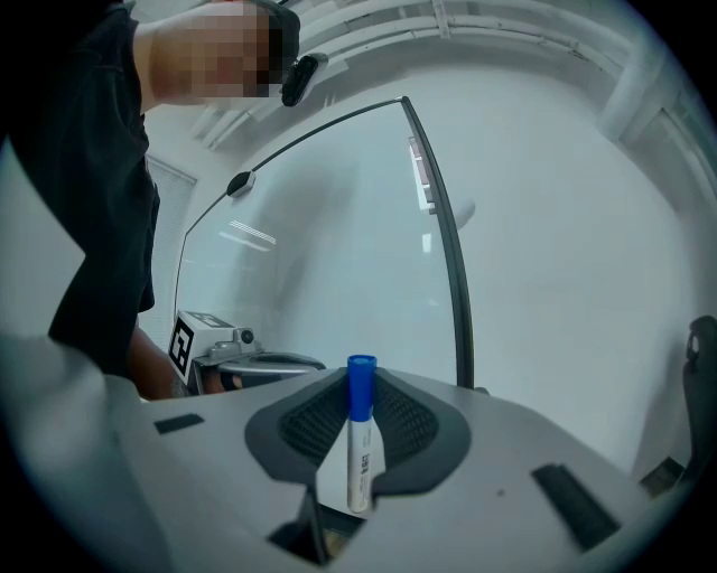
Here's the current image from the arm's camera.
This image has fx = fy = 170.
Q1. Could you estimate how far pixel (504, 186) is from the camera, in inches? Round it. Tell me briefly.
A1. Somewhere near 8 inches.

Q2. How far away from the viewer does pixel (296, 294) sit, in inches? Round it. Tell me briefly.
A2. Somewhere near 11 inches.

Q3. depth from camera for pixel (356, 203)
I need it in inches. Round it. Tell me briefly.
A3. 11 inches from the camera.

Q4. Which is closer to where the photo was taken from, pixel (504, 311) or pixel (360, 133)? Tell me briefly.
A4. Pixel (504, 311) sits closer.

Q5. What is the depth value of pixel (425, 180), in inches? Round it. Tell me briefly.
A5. Its depth is about 9 inches.

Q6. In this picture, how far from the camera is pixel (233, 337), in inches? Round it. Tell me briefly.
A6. It's about 6 inches away.

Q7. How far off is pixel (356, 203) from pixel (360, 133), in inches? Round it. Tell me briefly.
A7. Roughly 8 inches in a straight line.

